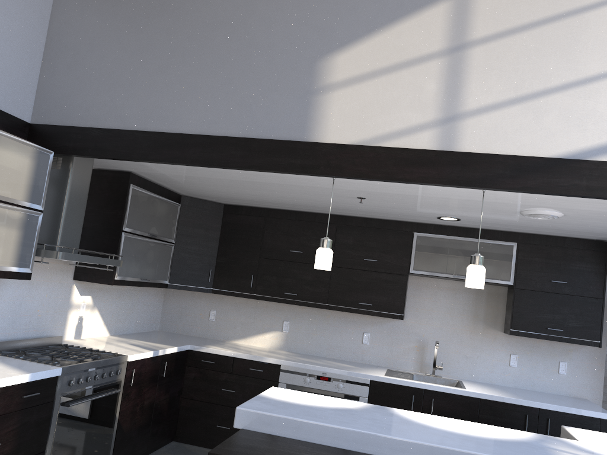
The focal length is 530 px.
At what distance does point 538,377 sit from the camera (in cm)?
481

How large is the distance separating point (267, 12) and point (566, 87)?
5.93 ft

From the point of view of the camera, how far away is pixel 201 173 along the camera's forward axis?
3904 mm

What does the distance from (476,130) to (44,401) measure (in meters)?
2.89

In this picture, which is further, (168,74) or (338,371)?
(338,371)

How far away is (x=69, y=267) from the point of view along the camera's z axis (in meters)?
4.13

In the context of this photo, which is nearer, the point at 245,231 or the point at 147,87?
the point at 147,87

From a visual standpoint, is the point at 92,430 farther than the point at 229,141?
Yes

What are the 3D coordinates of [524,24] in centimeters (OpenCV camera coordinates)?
(123, -118, 293)

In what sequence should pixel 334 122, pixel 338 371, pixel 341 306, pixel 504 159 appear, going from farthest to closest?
pixel 341 306 > pixel 338 371 > pixel 334 122 > pixel 504 159

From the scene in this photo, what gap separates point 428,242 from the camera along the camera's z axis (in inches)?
190

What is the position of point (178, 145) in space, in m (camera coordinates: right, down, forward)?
(-0.78, -0.56, 3.27)

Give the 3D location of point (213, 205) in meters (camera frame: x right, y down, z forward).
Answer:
(-0.91, -0.30, 5.26)

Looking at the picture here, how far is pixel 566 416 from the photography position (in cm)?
412

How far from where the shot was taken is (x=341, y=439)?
2302 mm

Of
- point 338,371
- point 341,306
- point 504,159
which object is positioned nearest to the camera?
point 504,159

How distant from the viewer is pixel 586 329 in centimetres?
447

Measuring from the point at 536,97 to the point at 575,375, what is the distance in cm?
300

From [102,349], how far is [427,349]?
292cm

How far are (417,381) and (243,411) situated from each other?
239 cm

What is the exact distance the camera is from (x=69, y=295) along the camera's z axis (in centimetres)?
416

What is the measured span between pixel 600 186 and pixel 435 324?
2607 mm

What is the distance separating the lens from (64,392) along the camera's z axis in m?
3.18
